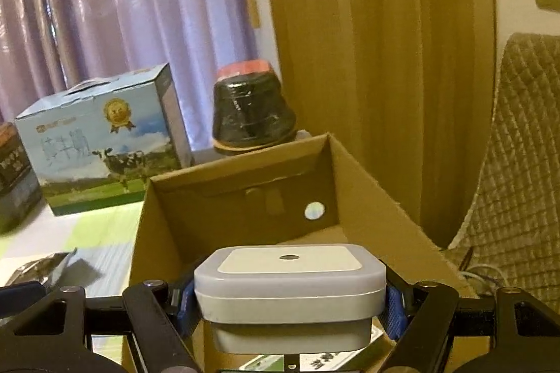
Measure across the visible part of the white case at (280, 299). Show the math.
Physical size ~ 5.1 cm
Opposite edges: (198, 302), (385, 297)
Size in the image = sqrt((385 - 198)**2 + (302 - 297)**2) = 187 px
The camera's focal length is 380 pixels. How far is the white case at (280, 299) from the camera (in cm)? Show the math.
Distance from the camera = focal length * physical size / size in the image = 380 * 5.1 / 187 = 10.4 cm
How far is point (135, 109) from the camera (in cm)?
54.0
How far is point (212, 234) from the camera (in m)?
0.449
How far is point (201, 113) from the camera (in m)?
1.518
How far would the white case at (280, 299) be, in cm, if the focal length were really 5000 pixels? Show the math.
Distance from the camera = focal length * physical size / size in the image = 5000 * 5.1 / 187 = 136.4 cm
